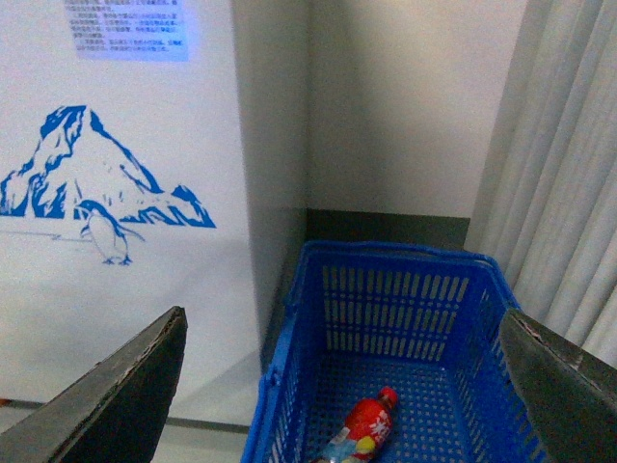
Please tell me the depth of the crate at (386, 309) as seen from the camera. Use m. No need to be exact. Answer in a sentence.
The distance between the lens and the crate at (386, 309) is 0.71 m.

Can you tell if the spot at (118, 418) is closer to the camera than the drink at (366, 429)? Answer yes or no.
Yes

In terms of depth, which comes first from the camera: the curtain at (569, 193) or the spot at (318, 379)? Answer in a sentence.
The curtain at (569, 193) and the spot at (318, 379) differ in depth, and the closer of them is the curtain at (569, 193).

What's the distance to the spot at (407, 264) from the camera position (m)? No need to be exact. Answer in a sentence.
The depth of the spot at (407, 264) is 0.64 m.

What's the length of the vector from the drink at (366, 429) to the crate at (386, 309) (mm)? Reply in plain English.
Straight-line distance, the drink at (366, 429) to the crate at (386, 309): 208 mm.

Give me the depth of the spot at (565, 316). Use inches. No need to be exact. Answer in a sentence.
The z-distance from the camera to the spot at (565, 316) is 23 in.

